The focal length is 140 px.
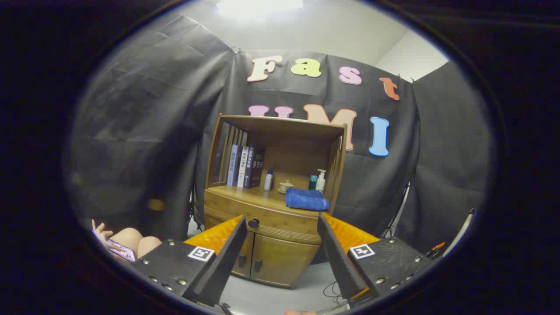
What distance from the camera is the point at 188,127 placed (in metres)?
0.720

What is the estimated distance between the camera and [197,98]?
71.4 centimetres

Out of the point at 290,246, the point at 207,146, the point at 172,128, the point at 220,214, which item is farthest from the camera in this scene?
the point at 207,146

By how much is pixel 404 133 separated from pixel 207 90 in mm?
1462

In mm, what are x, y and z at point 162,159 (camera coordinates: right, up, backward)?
(-673, 24, -577)

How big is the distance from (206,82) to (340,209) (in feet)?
4.435

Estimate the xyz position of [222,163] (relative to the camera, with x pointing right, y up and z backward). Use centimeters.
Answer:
(-30.1, -0.3, -65.5)

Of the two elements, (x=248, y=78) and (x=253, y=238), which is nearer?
(x=253, y=238)

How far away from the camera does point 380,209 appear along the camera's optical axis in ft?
2.645

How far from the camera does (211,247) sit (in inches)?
2.97

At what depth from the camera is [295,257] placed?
1.552 ft

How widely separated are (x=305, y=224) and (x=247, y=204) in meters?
0.231

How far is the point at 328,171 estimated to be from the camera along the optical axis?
710mm

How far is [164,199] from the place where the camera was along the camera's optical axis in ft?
2.004

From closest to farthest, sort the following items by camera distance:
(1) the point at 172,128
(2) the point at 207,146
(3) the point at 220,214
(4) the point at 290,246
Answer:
(4) the point at 290,246, (3) the point at 220,214, (1) the point at 172,128, (2) the point at 207,146

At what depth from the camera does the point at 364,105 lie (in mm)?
810

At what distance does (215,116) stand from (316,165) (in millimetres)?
762

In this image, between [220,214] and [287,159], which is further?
[287,159]

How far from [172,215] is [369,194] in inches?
51.44

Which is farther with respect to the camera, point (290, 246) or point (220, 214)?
point (220, 214)

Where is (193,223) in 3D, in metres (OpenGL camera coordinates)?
(-0.824, -0.628, -1.003)

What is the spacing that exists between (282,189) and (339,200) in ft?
1.320

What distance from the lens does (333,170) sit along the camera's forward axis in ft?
1.967
